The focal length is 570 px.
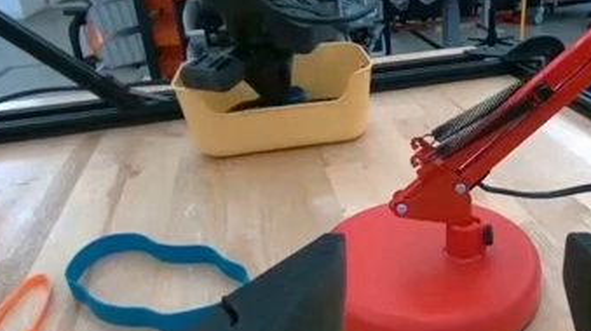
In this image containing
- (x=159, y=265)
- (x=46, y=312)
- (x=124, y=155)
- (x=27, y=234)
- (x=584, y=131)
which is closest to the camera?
(x=46, y=312)

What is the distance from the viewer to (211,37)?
0.584 metres

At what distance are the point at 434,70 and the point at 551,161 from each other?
0.947 ft

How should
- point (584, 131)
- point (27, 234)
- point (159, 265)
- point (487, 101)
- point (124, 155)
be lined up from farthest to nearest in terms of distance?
point (124, 155), point (584, 131), point (27, 234), point (159, 265), point (487, 101)

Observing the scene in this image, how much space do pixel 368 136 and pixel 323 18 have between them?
14.9 cm

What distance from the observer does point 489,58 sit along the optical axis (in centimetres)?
77.8

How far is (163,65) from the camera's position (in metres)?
2.639

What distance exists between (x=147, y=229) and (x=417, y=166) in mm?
258

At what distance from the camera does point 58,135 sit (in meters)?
0.735

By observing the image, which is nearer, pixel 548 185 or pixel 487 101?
pixel 487 101

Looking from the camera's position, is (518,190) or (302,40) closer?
(518,190)

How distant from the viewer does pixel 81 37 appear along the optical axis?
3.756 meters

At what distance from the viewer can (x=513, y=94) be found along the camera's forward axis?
0.281 metres

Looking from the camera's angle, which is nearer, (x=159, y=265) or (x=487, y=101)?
(x=487, y=101)

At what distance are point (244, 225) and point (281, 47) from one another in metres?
0.169

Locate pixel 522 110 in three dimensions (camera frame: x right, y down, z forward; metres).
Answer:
(0.118, -0.029, 0.279)

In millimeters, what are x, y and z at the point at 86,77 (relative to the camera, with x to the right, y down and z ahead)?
(-242, -105, 722)

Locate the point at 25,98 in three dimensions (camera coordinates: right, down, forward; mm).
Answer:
(-366, -93, 856)

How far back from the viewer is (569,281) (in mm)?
98

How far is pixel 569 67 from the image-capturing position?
25.5 centimetres

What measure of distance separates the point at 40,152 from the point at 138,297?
35.2 centimetres

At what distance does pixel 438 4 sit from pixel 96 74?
1.970 m

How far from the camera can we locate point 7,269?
463 millimetres
